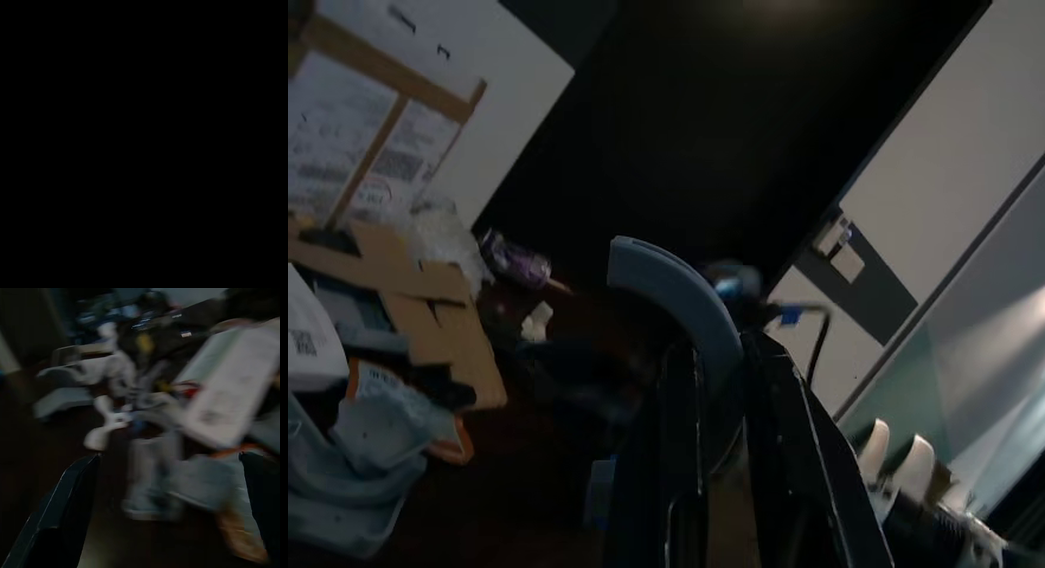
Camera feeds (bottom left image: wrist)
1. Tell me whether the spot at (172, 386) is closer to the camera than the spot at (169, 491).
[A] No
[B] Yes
A
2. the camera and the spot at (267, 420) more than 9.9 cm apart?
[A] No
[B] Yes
B
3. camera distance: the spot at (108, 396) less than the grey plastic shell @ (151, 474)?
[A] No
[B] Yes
A
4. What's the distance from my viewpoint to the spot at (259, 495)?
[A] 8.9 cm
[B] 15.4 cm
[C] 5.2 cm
A
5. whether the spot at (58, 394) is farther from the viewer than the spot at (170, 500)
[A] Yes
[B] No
A
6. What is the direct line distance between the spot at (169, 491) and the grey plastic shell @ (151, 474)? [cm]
2.5 cm
